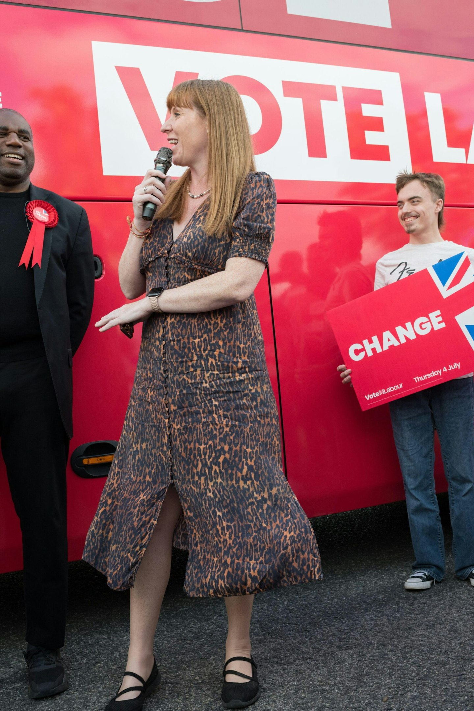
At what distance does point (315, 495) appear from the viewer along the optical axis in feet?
8.78

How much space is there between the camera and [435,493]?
9.13 ft

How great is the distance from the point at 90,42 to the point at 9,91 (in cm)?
37

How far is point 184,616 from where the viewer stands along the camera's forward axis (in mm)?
2531

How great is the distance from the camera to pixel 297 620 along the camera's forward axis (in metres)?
2.42

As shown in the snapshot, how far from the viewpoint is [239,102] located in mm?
1878

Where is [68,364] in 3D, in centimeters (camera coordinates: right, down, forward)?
(-55, 3, 209)

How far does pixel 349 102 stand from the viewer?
2.79m

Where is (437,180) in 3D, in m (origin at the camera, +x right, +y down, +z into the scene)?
(0.87, -0.76, 2.77)

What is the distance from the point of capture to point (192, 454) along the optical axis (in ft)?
5.73

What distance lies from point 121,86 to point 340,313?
1.24m

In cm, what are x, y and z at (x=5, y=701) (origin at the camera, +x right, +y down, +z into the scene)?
(-69, 104, 192)

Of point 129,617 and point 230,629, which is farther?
point 129,617

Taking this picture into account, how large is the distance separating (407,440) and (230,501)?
1236 mm

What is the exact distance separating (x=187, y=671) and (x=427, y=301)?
5.47 feet

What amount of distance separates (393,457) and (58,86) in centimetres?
205

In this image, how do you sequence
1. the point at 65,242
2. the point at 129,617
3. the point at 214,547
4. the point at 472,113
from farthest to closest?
1. the point at 472,113
2. the point at 129,617
3. the point at 65,242
4. the point at 214,547

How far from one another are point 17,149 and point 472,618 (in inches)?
88.8

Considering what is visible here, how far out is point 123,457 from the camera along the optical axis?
1865mm

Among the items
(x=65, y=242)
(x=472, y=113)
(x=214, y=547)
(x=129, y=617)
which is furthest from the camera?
(x=472, y=113)

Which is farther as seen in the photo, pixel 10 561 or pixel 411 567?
pixel 411 567

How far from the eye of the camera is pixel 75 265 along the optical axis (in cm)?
220

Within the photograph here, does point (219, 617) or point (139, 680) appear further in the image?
point (219, 617)
